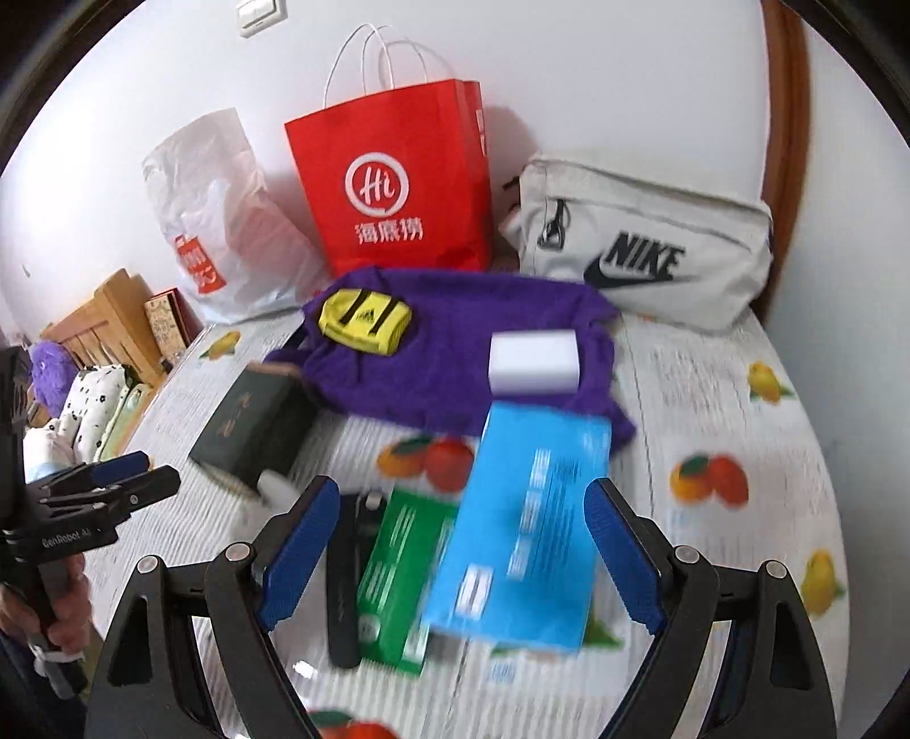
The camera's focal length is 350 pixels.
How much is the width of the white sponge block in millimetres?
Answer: Approx. 80 millimeters
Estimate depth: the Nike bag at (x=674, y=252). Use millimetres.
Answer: Approx. 317 millimeters
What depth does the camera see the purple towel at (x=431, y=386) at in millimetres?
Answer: Approx. 333 millimeters
